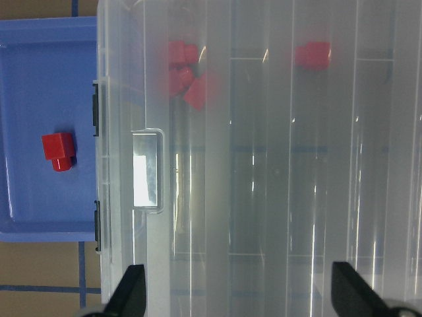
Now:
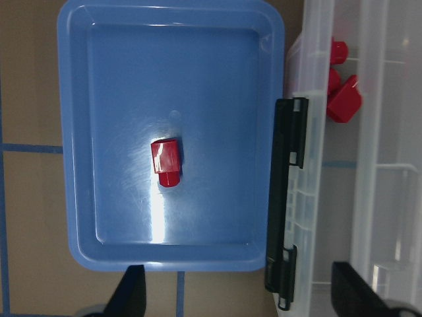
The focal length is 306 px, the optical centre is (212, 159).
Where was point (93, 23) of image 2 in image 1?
[1, 44]
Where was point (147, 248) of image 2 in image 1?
[50, 224]
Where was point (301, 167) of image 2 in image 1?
[98, 136]
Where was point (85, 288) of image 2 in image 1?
[3, 259]
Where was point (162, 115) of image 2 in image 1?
[57, 113]
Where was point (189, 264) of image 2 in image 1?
[81, 236]
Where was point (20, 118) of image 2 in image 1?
out of view
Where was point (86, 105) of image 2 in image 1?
out of view
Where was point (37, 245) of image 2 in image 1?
out of view
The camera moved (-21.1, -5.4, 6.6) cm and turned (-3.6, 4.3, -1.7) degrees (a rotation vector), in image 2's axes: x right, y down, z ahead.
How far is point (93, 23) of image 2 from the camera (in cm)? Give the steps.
Same point in image 1: (1, 44)
Lens distortion: small
Corrected for the turn = (1, 44) rotated by (3.6, -4.3, 1.7) degrees = (-37, 7)
Parallax in x = -37 − 93 = -130 px
Pixels from centre = -37 − 212 = -249 px
Depth = (focal length × move right − pixels from centre × move ahead) ÷ parallax = (306 × (-21.1) − (-249) × 6.6) ÷ (-130) = (-6456.6 − (-1643.4)) ÷ (-130) = -4813.2 ÷ (-130) = 37.0 cm
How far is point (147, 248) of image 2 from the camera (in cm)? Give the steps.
Same point in image 1: (50, 224)
Lens distortion: small
Corrected for the turn = (50, 224) rotated by (3.6, -4.3, 1.7) degrees = (20, 201)
Parallax in x = 20 − 147 = -127 px
Pixels from centre = 20 − 212 = -192 px
Depth = (focal length × move right − pixels from centre × move ahead) ÷ parallax = (306 × (-21.1) − (-192) × 6.6) ÷ (-127) = (-6456.6 − (-1267.2)) ÷ (-127) = -5189.4 ÷ (-127) = 40.9 cm
